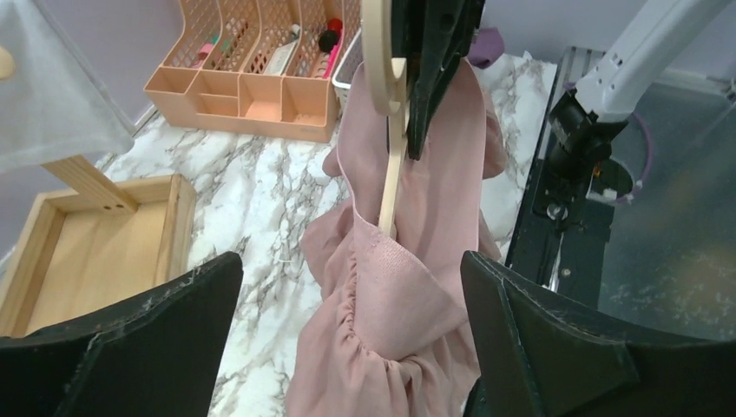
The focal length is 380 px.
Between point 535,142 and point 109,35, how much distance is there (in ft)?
2.467

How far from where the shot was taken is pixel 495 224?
57.5 centimetres

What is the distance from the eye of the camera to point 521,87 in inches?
28.22

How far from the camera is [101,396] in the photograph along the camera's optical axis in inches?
2.72

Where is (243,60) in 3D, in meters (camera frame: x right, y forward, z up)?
(-0.272, 0.794, 0.324)

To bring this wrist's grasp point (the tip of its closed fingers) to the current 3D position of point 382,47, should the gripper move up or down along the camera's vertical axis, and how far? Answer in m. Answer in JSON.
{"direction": "up", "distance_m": 0.085}

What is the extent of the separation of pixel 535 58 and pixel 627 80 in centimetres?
40.8

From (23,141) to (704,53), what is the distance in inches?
41.13

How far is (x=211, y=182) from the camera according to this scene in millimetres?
651

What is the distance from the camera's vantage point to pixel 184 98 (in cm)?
65.0

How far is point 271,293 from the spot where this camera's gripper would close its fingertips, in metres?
0.428

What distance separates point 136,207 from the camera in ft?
2.031

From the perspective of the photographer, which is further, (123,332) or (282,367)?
(282,367)

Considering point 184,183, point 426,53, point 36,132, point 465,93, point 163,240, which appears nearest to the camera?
point 426,53

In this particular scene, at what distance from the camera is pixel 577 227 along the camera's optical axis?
56.0cm

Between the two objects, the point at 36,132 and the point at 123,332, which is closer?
the point at 123,332

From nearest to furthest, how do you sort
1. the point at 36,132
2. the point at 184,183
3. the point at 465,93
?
the point at 465,93 < the point at 36,132 < the point at 184,183

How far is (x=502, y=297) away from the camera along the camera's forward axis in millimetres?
105

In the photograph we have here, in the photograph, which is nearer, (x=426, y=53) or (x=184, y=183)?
(x=426, y=53)

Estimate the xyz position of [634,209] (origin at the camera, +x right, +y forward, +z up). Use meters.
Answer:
(0.403, 0.569, 0.005)

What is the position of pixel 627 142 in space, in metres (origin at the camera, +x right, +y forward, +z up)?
(0.436, 0.634, 0.119)

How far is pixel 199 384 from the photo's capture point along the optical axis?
0.358ft

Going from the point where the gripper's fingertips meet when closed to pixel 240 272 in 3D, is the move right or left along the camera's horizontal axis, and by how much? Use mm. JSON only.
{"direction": "left", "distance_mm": 44}

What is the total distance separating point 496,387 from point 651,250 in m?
0.560

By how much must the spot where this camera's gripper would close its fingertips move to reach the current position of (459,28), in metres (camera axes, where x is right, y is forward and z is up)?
(0.060, 0.073, 0.128)

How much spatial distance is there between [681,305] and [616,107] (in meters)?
0.278

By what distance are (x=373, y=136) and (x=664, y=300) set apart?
1.636 ft
